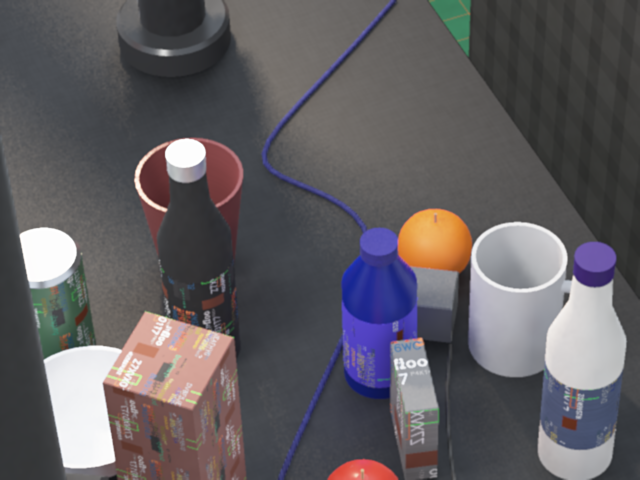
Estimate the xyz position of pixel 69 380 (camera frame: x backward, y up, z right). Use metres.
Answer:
(-1.685, -0.116, -0.207)

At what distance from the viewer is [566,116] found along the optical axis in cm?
229.1

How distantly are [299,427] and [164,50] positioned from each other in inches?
17.92

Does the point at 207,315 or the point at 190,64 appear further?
the point at 190,64

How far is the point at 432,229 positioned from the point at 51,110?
0.422 m

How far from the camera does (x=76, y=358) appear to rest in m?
1.679

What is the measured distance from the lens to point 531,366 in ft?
5.585

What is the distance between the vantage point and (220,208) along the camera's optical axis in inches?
67.16

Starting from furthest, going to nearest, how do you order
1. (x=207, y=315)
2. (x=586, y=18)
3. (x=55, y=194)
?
1. (x=586, y=18)
2. (x=55, y=194)
3. (x=207, y=315)

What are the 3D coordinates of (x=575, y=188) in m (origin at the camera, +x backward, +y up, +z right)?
(-2.330, 0.059, 0.291)

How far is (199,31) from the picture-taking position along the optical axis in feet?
6.463

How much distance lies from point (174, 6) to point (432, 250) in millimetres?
382

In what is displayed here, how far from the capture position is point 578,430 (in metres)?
1.588

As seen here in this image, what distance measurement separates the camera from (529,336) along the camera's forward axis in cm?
167.3

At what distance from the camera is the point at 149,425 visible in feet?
4.845

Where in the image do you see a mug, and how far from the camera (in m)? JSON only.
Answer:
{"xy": [515, 313], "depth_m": 1.651}

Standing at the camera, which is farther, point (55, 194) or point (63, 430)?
point (55, 194)

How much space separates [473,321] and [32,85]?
0.538m
